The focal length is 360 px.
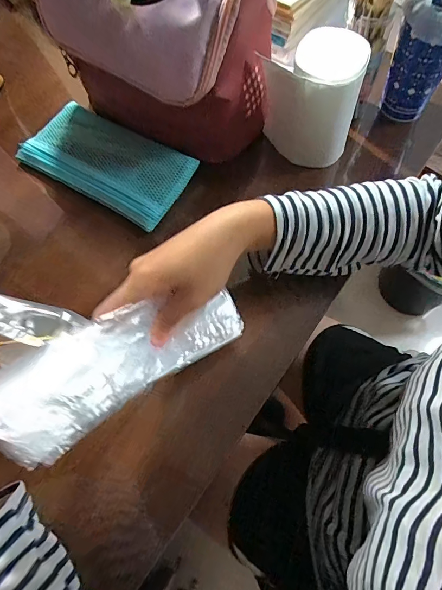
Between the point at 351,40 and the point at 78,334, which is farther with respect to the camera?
the point at 351,40

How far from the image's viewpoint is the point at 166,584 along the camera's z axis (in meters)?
0.791

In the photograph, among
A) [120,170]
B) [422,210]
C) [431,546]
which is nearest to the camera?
[431,546]

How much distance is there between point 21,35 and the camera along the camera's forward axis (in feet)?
2.109

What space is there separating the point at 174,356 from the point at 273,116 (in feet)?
1.041

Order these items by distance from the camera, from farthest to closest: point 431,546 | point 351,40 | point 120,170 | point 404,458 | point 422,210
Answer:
point 120,170 → point 351,40 → point 422,210 → point 404,458 → point 431,546

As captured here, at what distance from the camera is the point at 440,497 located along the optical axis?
0.214 m

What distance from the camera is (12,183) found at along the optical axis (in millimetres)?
585

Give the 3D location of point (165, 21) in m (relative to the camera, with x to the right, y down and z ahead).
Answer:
(-0.050, -0.252, 0.326)

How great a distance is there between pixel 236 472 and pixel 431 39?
1.872 ft

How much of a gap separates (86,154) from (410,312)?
1.040 m

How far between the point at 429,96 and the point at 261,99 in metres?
0.218

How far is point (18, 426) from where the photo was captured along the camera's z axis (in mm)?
223

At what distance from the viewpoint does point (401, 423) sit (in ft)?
0.982

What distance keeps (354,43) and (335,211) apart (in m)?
0.212

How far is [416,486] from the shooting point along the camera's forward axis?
23.9 centimetres

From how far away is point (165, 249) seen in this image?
0.945ft

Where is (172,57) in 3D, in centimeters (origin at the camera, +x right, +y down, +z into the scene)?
(-4.5, -22.7, 34.0)

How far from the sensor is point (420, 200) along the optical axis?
0.318 metres

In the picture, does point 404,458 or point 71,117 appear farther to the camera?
point 71,117

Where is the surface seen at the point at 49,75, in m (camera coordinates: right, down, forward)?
(-0.315, -0.408, 0.684)

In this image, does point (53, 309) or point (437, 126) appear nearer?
point (53, 309)

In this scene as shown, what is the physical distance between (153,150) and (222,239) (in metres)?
0.228
